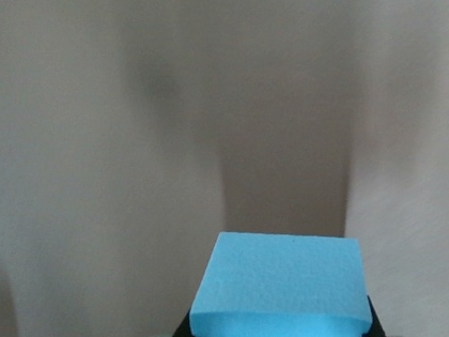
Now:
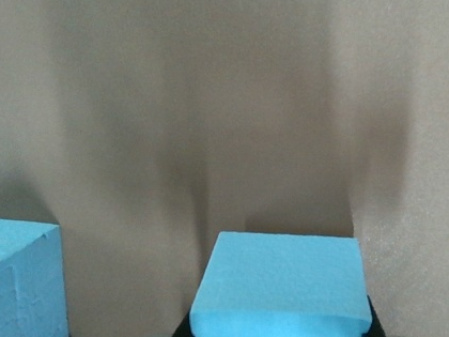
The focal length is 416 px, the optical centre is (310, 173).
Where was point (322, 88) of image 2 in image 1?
[79, 234]
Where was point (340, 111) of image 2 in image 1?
[95, 250]
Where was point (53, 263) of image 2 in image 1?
out of view
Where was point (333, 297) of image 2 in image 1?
moved
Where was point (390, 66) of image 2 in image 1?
[123, 221]
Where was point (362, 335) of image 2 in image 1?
on the gripper
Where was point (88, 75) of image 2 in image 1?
out of view
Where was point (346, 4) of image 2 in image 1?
[86, 180]
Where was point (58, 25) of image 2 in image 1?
out of view
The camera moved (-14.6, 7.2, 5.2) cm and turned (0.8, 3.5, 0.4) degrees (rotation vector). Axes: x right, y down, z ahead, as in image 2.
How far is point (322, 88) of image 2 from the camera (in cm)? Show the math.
Same point in image 1: (79, 234)
Lens distortion: small
With the camera's turn undone = (79, 234) rotated by (-0.8, -3.5, -0.4) degrees = (44, 244)
Parallax in x = 44 - 322 = -278 px
Pixels from centre = 44 - 310 = -266 px
Depth = (focal length * move right - pixels from centre * move ahead) / parallax = (416 * (-14.6) - (-266) * 5.2) / (-278) = (-6073.6 - (-1383.2)) / (-278) = -4690.4 / (-278) = 16.9 cm
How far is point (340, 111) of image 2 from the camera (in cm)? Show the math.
Same point in image 1: (95, 250)
Lens distortion: small
With the camera's turn undone = (95, 250) rotated by (-0.8, -3.5, -0.4) degrees = (62, 260)
Parallax in x = 62 - 340 = -278 px
Pixels from centre = 62 - 310 = -248 px
Depth = (focal length * move right - pixels from centre * move ahead) / parallax = (416 * (-14.6) - (-248) * 5.2) / (-278) = (-6073.6 - (-1289.6)) / (-278) = -4784 / (-278) = 17.2 cm
